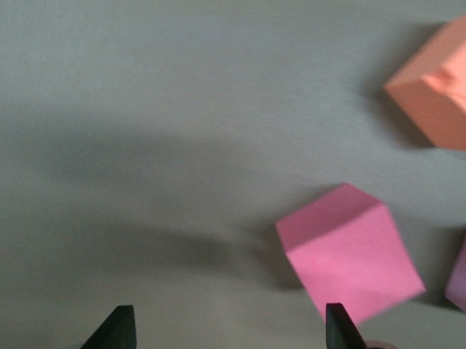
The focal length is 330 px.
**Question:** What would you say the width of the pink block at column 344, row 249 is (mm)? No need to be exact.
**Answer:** About 57 mm across.

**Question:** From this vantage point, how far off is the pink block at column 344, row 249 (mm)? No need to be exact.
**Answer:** The depth is 174 mm.

